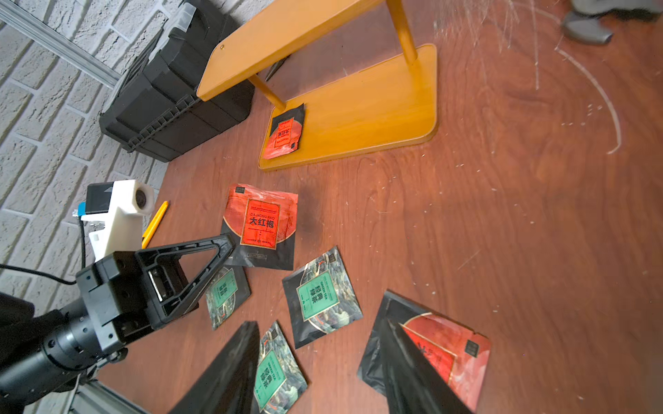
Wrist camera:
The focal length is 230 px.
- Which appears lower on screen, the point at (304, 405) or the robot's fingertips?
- The point at (304, 405) is lower in the picture.
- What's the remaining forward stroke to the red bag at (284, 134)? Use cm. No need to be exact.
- 35 centimetres ahead.
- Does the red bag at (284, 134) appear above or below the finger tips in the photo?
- In the photo, the red bag at (284, 134) is above the finger tips.
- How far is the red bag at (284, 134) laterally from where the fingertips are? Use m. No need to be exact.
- My estimate is 0.07 metres to the left.
